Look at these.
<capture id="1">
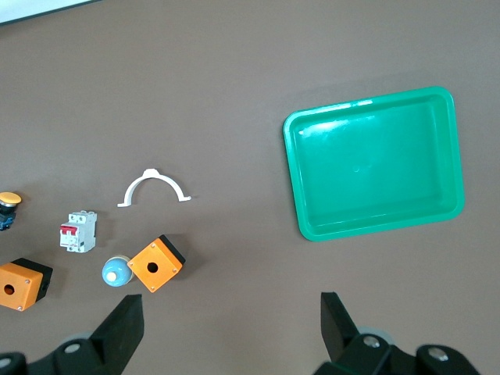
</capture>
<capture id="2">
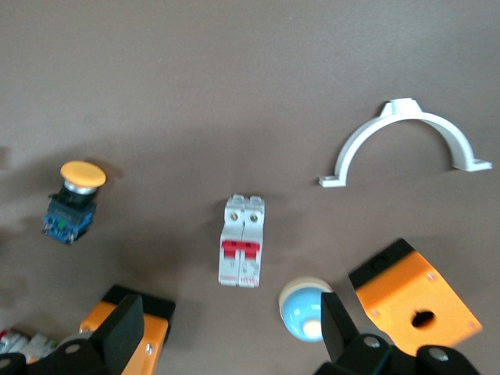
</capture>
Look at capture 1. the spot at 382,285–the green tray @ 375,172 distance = 24.4 centimeters.
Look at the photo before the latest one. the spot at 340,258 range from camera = 64.1 centimeters.
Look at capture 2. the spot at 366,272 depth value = 31.0 centimeters.
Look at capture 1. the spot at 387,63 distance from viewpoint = 59.9 centimeters.
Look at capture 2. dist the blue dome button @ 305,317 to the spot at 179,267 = 14.4 centimeters.
